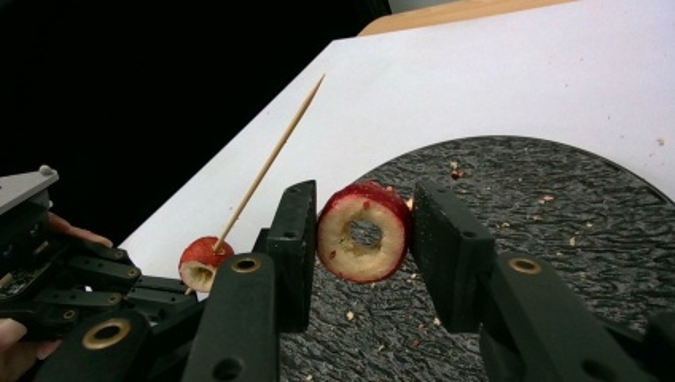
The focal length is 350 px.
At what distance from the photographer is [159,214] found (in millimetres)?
477

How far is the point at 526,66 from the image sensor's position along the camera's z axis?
0.928ft

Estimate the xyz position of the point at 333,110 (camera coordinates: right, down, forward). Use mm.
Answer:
(-3, -97, 414)

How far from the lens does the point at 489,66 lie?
12.20 inches

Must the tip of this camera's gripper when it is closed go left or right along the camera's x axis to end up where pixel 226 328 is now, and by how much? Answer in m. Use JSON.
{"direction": "left", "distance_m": 0.026}

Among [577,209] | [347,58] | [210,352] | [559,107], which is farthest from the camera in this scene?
[347,58]

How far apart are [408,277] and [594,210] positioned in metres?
0.096

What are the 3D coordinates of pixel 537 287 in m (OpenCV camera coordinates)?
(0.037, 0.017, 0.063)

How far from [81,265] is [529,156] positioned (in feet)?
0.951

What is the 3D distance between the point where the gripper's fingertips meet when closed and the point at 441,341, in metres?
0.091

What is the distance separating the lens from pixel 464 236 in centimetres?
7.4

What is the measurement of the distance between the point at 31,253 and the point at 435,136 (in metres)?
0.294

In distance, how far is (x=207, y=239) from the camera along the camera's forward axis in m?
0.198

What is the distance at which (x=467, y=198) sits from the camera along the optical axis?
0.682 feet

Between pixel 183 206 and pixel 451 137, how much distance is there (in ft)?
1.146

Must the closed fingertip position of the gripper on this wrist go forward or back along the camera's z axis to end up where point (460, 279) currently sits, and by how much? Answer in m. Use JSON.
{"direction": "back", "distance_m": 0.037}

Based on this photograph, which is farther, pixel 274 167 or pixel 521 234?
pixel 274 167

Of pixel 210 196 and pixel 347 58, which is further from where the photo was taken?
pixel 347 58

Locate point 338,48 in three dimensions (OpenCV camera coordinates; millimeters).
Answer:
(4, -235, 564)

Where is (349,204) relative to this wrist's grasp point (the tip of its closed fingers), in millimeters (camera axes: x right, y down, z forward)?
(-5, -4, -11)

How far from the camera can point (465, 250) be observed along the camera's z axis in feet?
0.241

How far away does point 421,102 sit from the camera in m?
0.328

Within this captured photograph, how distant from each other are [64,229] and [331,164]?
0.217 m

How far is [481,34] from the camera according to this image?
13.98 inches

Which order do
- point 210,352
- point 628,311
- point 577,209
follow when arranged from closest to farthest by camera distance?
point 210,352
point 628,311
point 577,209

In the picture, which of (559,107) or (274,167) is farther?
(274,167)

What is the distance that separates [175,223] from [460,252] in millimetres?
422
